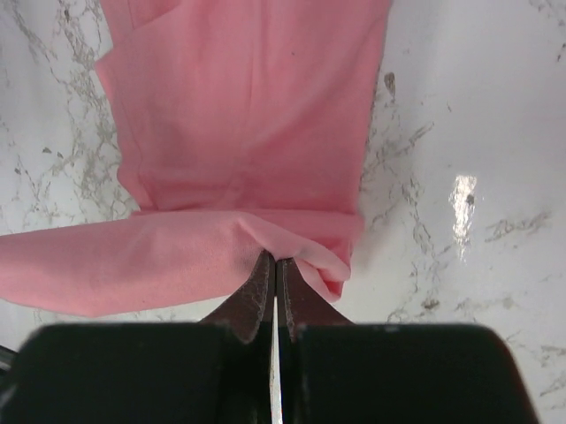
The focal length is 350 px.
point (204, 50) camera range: 26.7 centimeters
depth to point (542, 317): 23.2 centimeters
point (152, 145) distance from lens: 30.7 centimeters
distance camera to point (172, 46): 27.4 centimeters
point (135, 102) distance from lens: 30.4 centimeters
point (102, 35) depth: 30.8 centimeters
